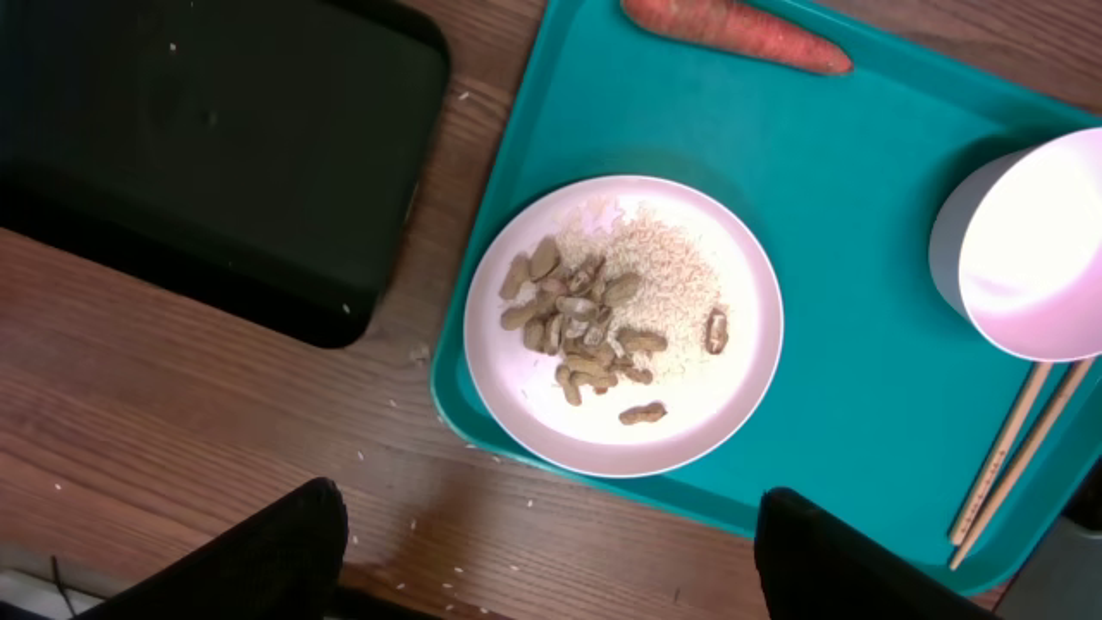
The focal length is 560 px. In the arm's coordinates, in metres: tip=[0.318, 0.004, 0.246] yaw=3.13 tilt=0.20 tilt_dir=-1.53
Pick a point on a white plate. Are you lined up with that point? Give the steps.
White plate: at (575, 436)
Going straight down, the gripper lands at: (557, 265)
Gap right in the picture ≈ 0.012 m
Gap up in the picture ≈ -0.114 m
Picture right, in the arm's axes = (cos(yaw), sin(yaw)) = (cos(3.13), sin(3.13)) = (-1.000, 0.012)
Picture up, in the arm's axes = (-sin(yaw), cos(yaw)) = (-0.012, -1.000)
Move = gap right × picture right + gap up × picture up = 0.012 × (-1.000, 0.012) + (-0.114) × (-0.012, -1.000) = (-0.011, 0.114) m
Goal = tip + move = (0.318, 0.004) + (-0.011, 0.114) = (0.307, 0.118) m
Distance to move = √((-0.011)² + 0.114²) = 0.115 m
Lined up (within 0.02 m)? 0.115 ≥ 0.02, so no
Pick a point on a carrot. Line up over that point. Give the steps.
Carrot: at (725, 24)
Going straight down, the gripper lands at: (557, 265)
Gap right in the picture ≈ 0.084 m
Gap up in the picture ≈ 0.126 m
Picture right, in the arm's axes = (cos(yaw), sin(yaw)) = (cos(3.13), sin(3.13)) = (-1.000, 0.012)
Picture up, in the arm's axes = (-sin(yaw), cos(yaw)) = (-0.012, -1.000)
Move = gap right × picture right + gap up × picture up = 0.084 × (-1.000, 0.012) + 0.126 × (-0.012, -1.000) = (-0.086, -0.125) m
Goal = tip + move = (0.318, 0.004) + (-0.086, -0.125) = (0.232, -0.121) m
Distance to move = √((-0.086)² + (-0.125)²) = 0.152 m
Lined up before the move (within 0.02 m)? 0.152 ≥ 0.02, so no
